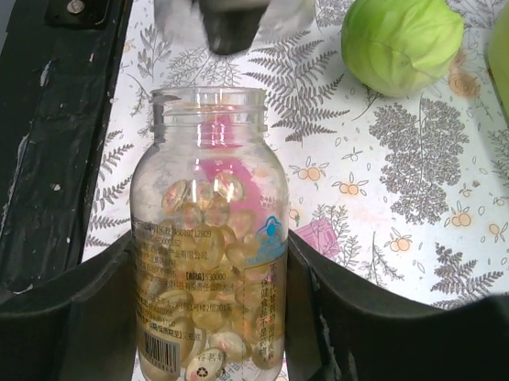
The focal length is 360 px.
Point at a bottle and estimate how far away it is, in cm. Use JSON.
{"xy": [210, 192], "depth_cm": 9.7}
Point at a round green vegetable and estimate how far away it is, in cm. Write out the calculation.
Position in the image: (402, 32)
Opposite edges: (348, 12), (450, 63)
Apparent size = sqrt((450 - 348)^2 + (63 - 12)^2) = 114 px
True size: about 9.1 cm
Distance from the camera = focal length * true size / apparent size = 360 * 9.1 / 114 = 28.7 cm
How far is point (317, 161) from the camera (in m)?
0.329
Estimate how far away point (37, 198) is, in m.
0.327
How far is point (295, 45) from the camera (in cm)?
37.7
